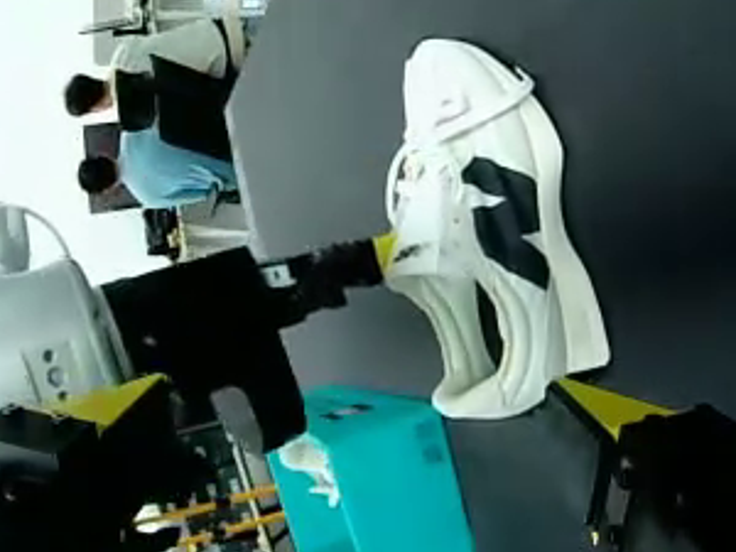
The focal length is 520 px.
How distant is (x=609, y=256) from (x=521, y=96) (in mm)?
126

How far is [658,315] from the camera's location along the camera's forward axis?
0.30 m

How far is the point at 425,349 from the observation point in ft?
1.90

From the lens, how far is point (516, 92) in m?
0.34

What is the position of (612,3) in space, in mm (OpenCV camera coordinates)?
(157, -165, 268)

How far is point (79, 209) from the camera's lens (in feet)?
9.68

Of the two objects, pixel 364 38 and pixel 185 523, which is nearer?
pixel 364 38

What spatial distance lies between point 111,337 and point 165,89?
1.89 m

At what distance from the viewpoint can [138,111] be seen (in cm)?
175.2

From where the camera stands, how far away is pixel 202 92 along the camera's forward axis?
6.456 ft

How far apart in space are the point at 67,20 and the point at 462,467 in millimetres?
3923

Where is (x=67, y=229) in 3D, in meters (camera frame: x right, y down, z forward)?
(-1.912, -0.234, 2.907)

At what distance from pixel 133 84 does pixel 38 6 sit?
2305 millimetres

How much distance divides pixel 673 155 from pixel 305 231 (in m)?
0.64

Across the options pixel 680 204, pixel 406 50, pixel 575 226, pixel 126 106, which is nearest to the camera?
pixel 680 204

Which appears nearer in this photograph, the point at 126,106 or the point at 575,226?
the point at 575,226

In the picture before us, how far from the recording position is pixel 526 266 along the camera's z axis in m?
0.33

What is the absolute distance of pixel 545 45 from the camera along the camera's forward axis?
32.7 cm

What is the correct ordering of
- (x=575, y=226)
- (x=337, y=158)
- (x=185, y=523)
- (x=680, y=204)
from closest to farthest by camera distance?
(x=680, y=204), (x=575, y=226), (x=337, y=158), (x=185, y=523)

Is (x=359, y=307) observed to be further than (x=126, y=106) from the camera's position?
No

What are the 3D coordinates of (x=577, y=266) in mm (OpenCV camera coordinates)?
(147, -3, 345)

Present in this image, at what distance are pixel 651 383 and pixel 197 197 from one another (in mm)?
2323

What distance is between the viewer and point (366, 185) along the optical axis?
0.62m
